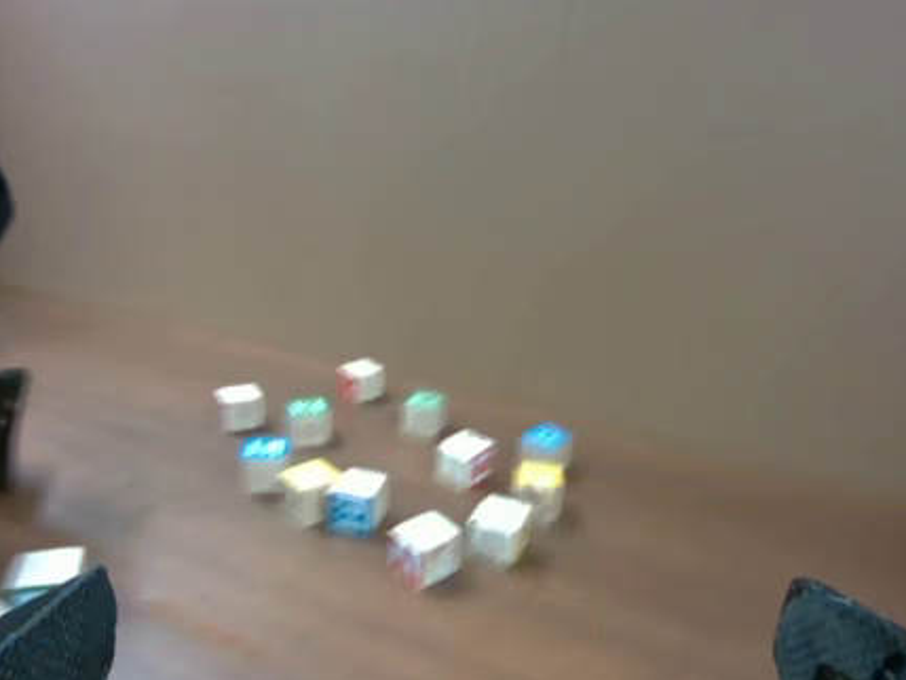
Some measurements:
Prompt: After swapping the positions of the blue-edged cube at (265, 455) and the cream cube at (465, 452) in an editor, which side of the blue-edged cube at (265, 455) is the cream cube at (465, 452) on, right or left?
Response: Left

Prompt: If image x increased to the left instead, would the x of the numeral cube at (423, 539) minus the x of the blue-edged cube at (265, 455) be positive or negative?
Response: Negative

